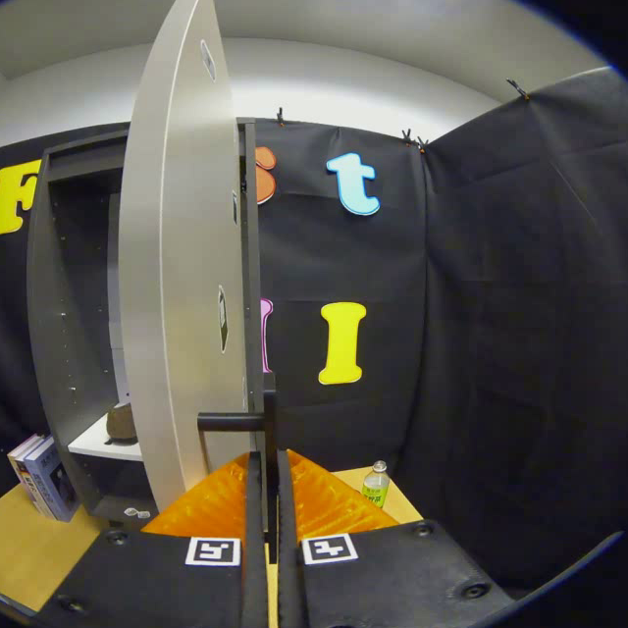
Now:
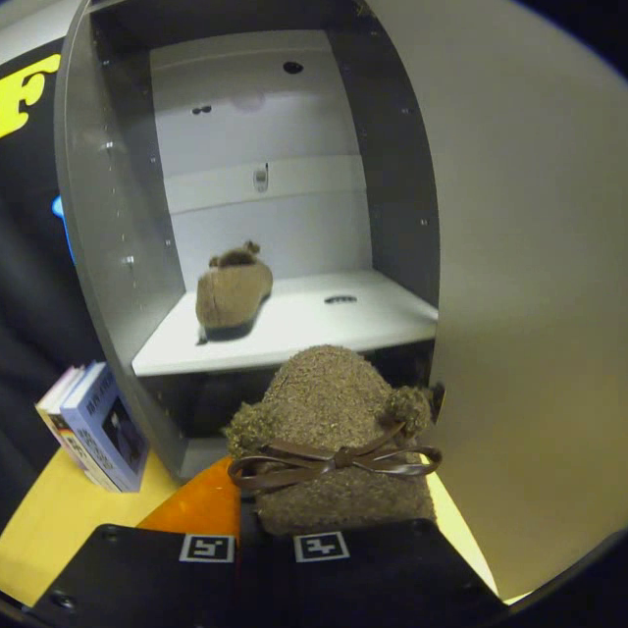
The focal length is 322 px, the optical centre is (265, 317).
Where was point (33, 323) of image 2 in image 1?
[10, 390]
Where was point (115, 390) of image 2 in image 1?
[58, 456]
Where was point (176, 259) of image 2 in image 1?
[113, 383]
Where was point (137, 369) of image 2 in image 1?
[70, 447]
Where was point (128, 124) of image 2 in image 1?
[81, 283]
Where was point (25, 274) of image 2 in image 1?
[8, 352]
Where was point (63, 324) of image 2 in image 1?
[29, 400]
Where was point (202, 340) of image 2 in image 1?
[108, 441]
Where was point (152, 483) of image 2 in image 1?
[79, 517]
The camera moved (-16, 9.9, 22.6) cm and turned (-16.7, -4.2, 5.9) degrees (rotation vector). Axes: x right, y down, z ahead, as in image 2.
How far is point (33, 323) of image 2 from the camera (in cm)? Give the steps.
Match in image 1: (10, 390)
Lens distortion: too large to triangulate
Estimated depth: about 71.2 cm
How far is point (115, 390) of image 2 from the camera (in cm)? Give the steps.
Match in image 1: (58, 456)
Lens distortion: too large to triangulate
Estimated depth: about 50.4 cm
